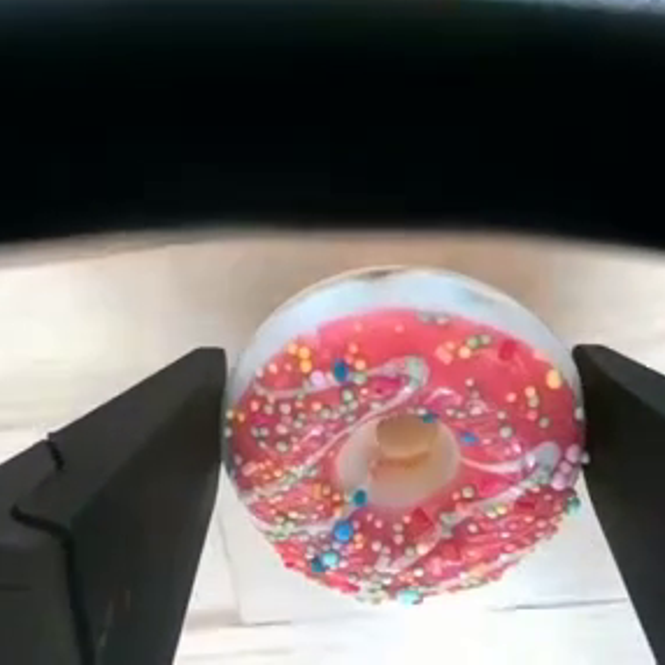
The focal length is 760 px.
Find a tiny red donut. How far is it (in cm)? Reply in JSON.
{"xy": [405, 428], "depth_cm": 10.6}
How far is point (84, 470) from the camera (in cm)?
6.9
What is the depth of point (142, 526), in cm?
7.4
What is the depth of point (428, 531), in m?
0.106
